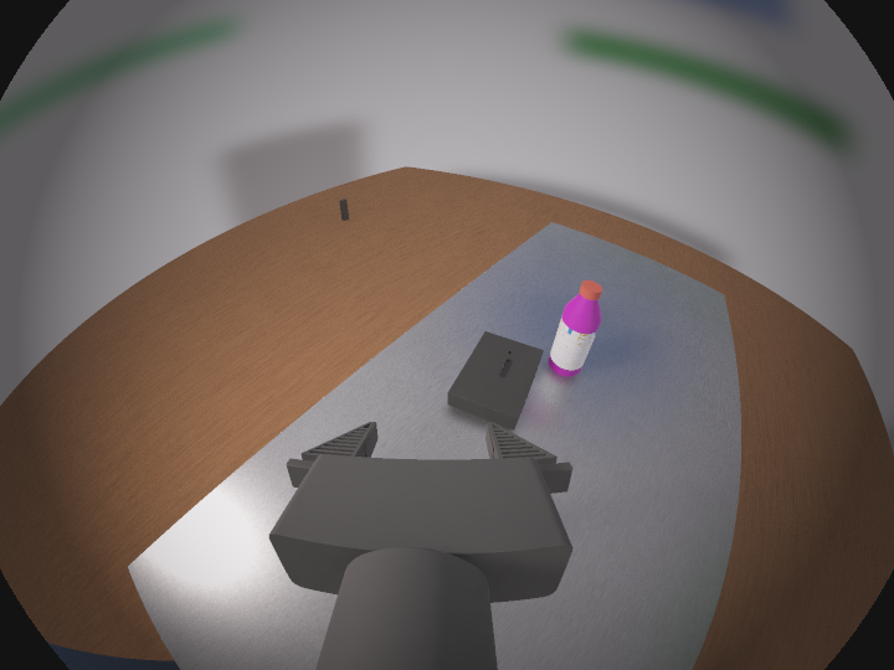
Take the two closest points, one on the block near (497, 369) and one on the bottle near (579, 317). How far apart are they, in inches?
0.6
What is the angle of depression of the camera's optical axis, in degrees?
42
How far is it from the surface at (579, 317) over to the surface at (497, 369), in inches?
5.4
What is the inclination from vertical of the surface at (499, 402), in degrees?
90
